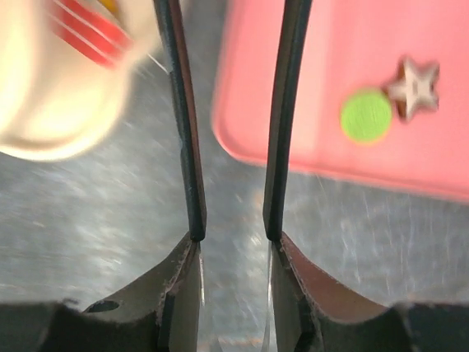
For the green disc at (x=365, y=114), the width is four centimetres.
